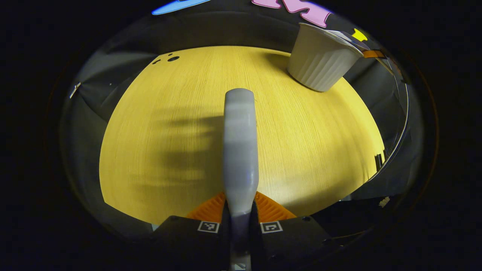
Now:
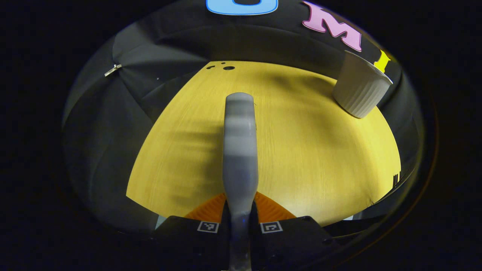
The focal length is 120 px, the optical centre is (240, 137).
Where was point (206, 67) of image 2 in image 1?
[152, 62]
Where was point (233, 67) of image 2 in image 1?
[178, 57]
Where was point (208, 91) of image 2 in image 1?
[147, 88]
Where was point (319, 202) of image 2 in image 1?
hidden
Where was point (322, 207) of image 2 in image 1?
hidden
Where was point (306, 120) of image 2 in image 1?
hidden
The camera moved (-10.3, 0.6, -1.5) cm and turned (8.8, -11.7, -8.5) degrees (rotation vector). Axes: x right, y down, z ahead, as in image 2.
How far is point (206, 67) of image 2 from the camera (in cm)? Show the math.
Match in image 1: (152, 62)
Lens distortion: too large to triangulate
Depth by eye ~ 51.8 cm
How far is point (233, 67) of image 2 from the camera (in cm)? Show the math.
Match in image 1: (178, 57)
Lens distortion: too large to triangulate
Depth by eye ~ 49.1 cm
